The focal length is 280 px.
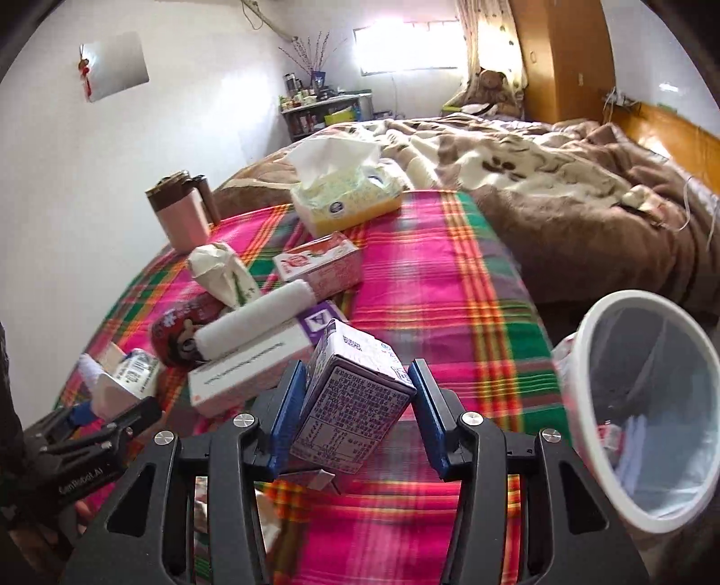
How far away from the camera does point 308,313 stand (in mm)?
216

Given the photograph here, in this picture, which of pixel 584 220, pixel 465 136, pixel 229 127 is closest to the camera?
pixel 584 220

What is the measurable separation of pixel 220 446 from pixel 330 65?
2928mm

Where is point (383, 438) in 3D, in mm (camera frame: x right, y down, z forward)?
(12, 55, 99)

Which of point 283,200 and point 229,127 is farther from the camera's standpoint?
point 229,127

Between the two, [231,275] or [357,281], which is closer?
[231,275]

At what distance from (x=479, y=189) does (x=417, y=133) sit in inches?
25.55

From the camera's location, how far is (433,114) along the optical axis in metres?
2.07

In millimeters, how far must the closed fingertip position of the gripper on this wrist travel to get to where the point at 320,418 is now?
36

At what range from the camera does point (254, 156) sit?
5.825 ft

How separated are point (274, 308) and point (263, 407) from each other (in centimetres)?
12.8

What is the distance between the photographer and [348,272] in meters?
0.25

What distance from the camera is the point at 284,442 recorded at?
0.246 feet

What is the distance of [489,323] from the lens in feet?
0.65

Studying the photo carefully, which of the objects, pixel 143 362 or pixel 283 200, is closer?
pixel 143 362

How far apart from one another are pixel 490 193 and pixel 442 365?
0.47 metres

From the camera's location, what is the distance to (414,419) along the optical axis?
15.7 centimetres

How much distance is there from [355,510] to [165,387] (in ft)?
0.66

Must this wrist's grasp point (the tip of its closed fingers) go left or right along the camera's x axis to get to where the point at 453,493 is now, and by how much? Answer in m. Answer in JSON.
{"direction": "right", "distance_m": 0.054}

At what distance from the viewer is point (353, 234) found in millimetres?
336

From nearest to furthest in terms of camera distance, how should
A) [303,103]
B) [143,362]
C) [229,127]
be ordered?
1. [143,362]
2. [229,127]
3. [303,103]

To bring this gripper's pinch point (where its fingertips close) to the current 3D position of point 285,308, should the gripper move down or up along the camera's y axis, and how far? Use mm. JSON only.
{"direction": "up", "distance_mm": 29}

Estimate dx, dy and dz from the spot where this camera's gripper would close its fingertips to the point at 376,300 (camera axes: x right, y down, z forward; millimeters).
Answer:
(20, -35, 114)

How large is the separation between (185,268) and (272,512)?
36.9cm

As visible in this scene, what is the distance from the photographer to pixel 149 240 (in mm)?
1089

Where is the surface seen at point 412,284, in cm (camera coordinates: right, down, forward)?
(5.5, -1.3, 25.0)

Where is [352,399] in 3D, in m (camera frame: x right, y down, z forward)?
(0.000, 0.037, 0.096)
